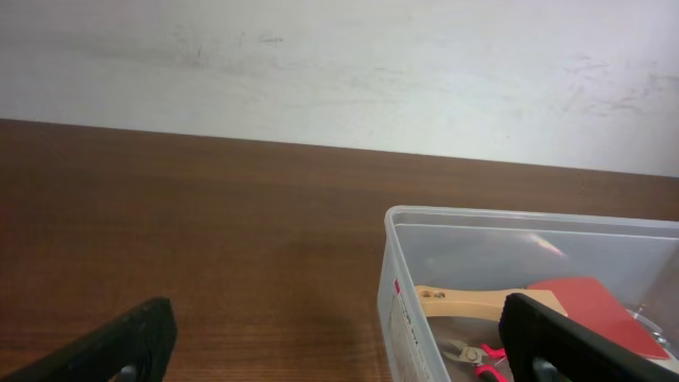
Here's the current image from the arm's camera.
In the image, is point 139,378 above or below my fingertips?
Below
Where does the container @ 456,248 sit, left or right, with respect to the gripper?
Right
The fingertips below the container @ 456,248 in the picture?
Yes
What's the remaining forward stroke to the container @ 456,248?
18.1 cm
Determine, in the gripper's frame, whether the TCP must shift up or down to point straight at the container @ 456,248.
Down
